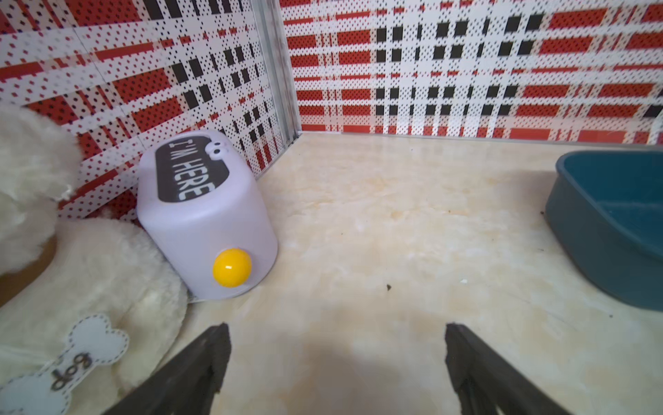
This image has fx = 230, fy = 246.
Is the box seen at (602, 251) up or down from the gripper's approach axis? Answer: It's down.
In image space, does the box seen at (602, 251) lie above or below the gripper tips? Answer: The box seen at (602, 251) appears above the gripper tips in the frame.
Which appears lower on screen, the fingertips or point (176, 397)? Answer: Point (176, 397) is lower in the 2D image.
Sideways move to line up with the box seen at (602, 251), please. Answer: Approximately 232 millimetres right.
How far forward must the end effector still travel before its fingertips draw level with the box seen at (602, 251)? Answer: Something like 100 millimetres.
